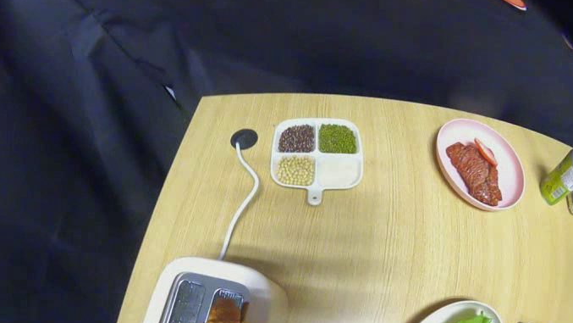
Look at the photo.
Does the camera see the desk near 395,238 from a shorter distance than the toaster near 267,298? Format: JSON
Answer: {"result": false}
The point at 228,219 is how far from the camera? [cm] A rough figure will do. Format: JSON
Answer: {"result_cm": 45}
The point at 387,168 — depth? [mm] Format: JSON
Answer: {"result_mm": 473}
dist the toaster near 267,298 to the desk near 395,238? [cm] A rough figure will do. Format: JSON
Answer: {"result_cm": 26}
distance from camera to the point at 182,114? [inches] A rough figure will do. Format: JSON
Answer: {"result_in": 36}
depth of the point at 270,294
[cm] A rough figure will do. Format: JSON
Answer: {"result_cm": 22}
